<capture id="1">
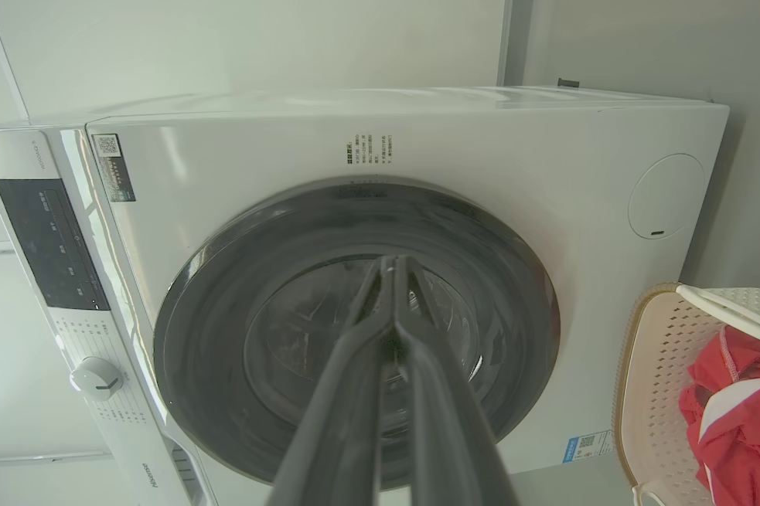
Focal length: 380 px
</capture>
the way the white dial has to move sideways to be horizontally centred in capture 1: right.
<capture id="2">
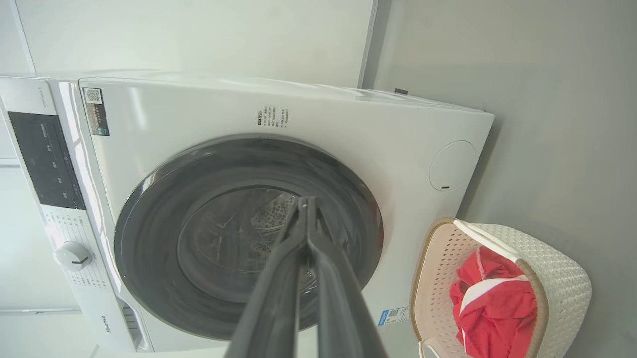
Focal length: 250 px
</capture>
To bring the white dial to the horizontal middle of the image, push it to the right.
